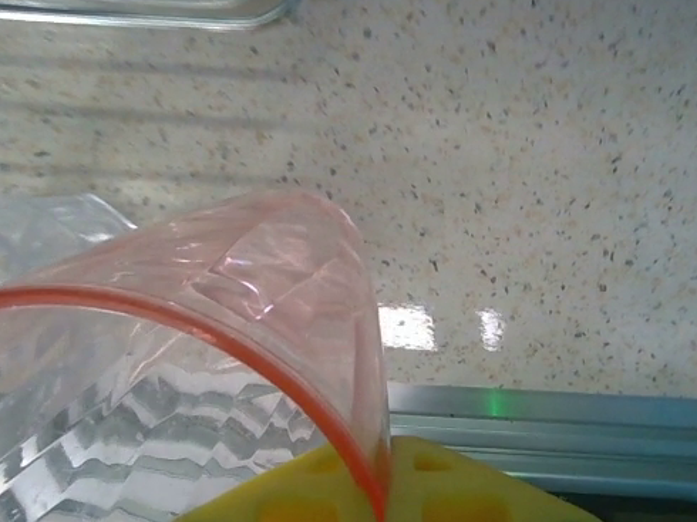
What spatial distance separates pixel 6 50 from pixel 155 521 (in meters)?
0.20

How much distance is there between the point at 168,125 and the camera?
23.7 centimetres

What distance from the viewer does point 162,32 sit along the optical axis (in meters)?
0.23

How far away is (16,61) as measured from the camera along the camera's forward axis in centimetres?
23.5

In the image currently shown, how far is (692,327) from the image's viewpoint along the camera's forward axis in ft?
0.80

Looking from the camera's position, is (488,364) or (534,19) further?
(488,364)

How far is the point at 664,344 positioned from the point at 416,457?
214 millimetres

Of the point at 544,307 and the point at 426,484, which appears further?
the point at 544,307

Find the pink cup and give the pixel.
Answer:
(205, 336)

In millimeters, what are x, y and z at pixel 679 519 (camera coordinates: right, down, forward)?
(164, 129, 267)

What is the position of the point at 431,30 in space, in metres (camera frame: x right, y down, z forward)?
(0.033, -0.093, 0.221)

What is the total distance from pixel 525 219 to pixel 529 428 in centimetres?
10.2

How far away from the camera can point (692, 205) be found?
232mm

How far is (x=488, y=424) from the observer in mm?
263

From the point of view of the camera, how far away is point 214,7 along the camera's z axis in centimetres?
22.5

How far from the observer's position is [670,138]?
0.739 feet

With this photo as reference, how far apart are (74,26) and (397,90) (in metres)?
0.13
